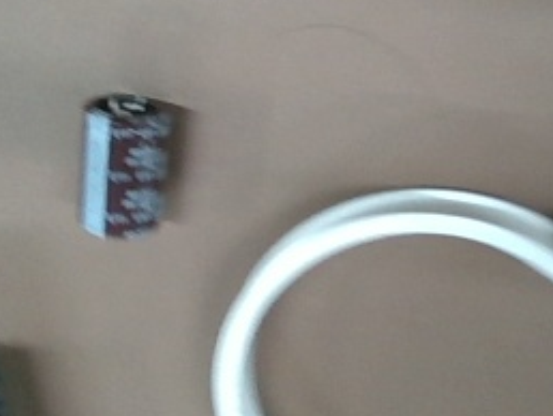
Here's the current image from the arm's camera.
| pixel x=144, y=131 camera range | 30 cm |
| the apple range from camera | Apple not visible |
